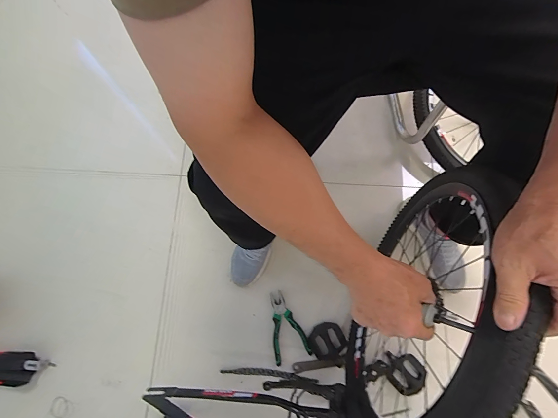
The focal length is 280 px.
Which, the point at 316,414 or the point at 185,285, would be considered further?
the point at 185,285

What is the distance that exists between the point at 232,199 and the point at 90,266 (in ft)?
2.987

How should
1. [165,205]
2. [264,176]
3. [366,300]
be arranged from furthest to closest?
1. [165,205]
2. [366,300]
3. [264,176]

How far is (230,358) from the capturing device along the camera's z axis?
770 mm

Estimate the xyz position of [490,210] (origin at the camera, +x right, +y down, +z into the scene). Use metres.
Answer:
(0.285, 0.002, 0.377)

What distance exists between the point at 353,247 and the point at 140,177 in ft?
3.211

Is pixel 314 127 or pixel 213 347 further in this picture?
pixel 213 347

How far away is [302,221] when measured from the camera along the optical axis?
285 mm

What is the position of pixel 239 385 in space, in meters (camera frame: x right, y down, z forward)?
(-0.104, 0.465, 0.732)

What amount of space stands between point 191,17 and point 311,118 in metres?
0.215

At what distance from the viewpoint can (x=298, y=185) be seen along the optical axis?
0.907ft

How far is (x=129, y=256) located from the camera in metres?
1.036

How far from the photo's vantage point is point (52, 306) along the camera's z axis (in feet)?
2.720

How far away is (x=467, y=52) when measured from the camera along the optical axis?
0.406m

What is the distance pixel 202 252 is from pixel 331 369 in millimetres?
467

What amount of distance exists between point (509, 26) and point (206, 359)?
910 mm

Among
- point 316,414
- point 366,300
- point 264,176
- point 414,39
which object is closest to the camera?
point 264,176

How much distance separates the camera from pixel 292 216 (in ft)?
0.915

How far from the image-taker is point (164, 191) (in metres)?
1.161

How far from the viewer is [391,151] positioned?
36.86 inches

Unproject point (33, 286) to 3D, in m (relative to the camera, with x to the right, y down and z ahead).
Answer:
(-0.744, 0.234, 0.841)

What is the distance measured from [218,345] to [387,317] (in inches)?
23.28
